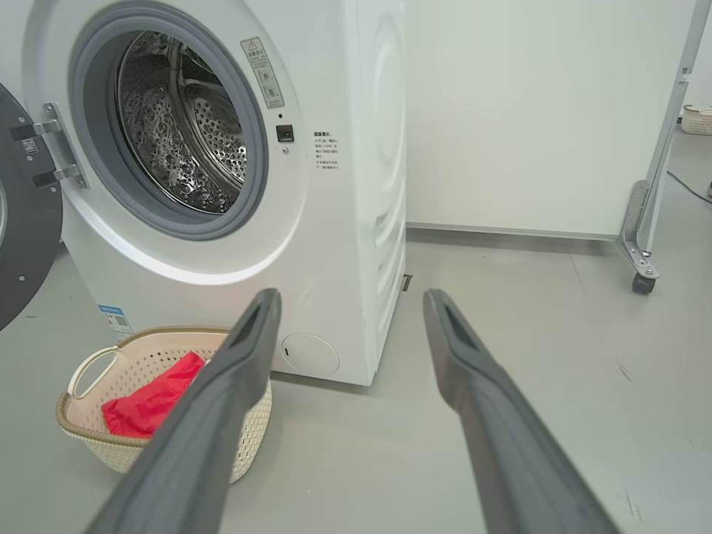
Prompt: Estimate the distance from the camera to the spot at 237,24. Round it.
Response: 0.44 m.

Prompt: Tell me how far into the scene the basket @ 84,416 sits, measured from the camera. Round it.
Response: 0.53 m.

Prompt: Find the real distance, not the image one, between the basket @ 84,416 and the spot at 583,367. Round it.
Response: 0.91 m.

